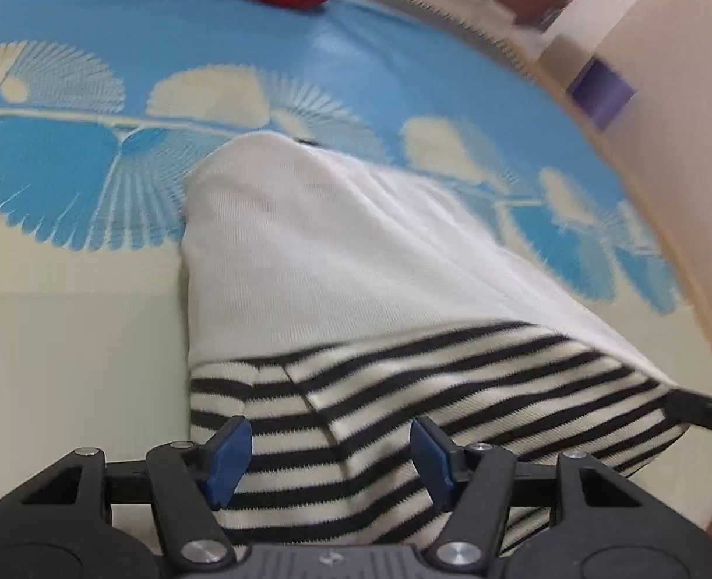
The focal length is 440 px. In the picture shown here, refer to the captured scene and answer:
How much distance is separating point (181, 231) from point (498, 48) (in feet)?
4.488

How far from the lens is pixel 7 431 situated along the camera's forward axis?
17.2 centimetres

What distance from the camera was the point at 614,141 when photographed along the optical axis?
4.530 ft

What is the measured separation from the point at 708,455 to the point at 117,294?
0.840 meters

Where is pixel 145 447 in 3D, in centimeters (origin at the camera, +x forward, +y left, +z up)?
(20.8, 11.5, -8.4)

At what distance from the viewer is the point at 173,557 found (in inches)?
2.16

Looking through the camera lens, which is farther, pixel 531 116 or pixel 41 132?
pixel 531 116

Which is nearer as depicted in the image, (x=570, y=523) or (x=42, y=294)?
(x=570, y=523)

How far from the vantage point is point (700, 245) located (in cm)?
111.4

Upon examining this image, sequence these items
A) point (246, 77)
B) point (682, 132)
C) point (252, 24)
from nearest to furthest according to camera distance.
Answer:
point (246, 77) → point (252, 24) → point (682, 132)

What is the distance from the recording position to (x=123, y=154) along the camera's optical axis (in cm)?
31.9

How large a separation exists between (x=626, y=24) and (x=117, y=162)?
1884 mm

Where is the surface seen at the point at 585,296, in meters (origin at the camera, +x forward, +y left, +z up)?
(0.547, -0.317, -0.004)

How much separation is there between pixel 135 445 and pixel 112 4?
0.597 m

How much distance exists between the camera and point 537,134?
0.855 metres

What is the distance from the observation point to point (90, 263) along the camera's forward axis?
254mm

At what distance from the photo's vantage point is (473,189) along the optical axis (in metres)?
0.554
